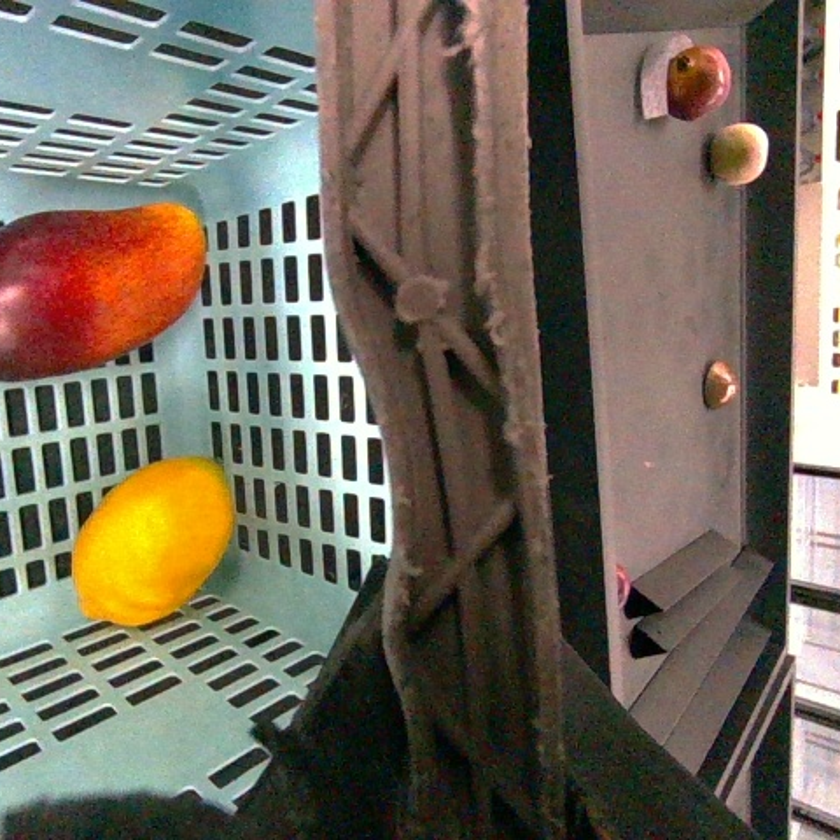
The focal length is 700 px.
> Give me the width of the lemon, please. Use centimeters. Format: JSON
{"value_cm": 6.4}
> Who's closer to the camera, the lemon or the mango? Format: JSON
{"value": "mango"}
> Quick question, how long is the lemon? Use centimeters. Format: JSON
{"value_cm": 9.5}
